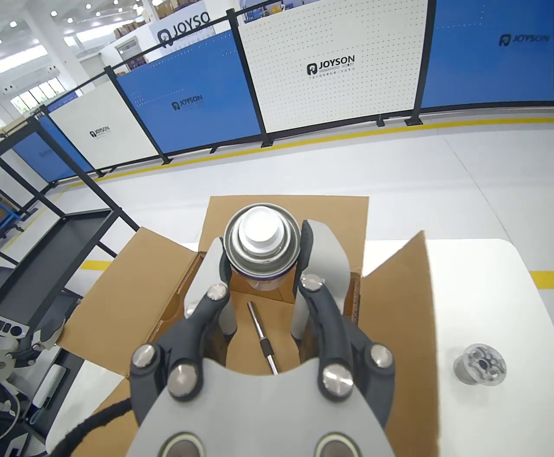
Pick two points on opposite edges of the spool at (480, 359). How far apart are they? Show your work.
Actual size ≈ 5.4 cm
Edges: (479, 384), (481, 344)
Apparent size = √((481 - 479)² + (384 - 344)²) = 40 px
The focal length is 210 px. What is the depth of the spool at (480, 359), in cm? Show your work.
Distance from the camera = focal length · actual size / apparent size = 210 · 5.4 / 40 = 28.4 cm
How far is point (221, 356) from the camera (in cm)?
8.5
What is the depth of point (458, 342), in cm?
34.3
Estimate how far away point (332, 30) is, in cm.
156.5
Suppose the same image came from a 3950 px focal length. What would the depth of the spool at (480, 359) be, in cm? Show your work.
Distance from the camera = focal length · actual size / apparent size = 3950 · 5.4 / 40 = 533.2 cm
